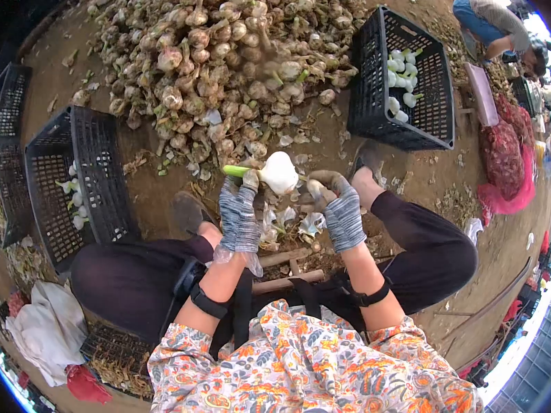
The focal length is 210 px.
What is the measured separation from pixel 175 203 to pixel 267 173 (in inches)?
16.62

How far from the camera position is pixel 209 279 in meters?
0.286

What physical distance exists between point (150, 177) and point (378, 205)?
687 mm

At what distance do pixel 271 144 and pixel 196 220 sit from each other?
1.034ft

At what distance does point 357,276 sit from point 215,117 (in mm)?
491

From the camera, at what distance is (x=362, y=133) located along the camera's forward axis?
61.2 centimetres

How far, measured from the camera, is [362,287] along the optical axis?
30.5cm

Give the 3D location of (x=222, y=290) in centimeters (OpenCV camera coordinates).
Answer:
(-7.9, 12.4, 29.1)

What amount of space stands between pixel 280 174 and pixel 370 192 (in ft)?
1.186

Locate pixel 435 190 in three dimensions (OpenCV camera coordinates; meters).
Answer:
(0.699, -0.072, 0.733)

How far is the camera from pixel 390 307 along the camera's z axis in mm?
295

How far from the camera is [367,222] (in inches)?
28.26

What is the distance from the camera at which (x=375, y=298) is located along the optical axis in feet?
1.001

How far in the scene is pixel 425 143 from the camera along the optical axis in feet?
1.702

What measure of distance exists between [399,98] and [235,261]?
76.5 cm

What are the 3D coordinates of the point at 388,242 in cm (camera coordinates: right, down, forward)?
(44.7, 14.3, 74.4)

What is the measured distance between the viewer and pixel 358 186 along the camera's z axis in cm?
59.0

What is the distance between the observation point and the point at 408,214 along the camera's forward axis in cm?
45.9
